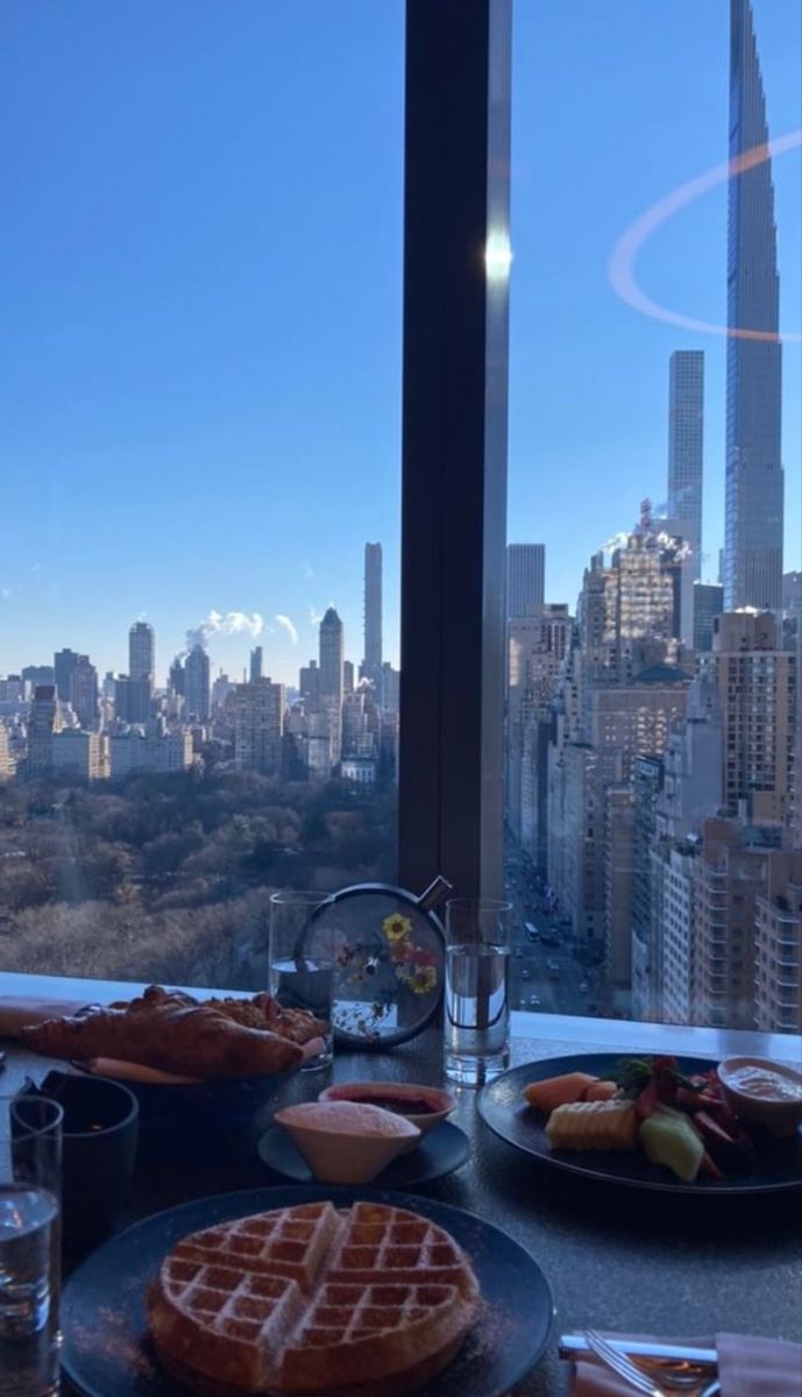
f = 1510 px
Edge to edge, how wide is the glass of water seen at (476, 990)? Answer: About 0.047 m across.
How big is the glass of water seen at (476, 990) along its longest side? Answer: That's around 0.144 m.
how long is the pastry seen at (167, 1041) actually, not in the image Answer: Approximately 0.174 m.
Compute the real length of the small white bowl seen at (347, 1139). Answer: Maybe 0.082 m.
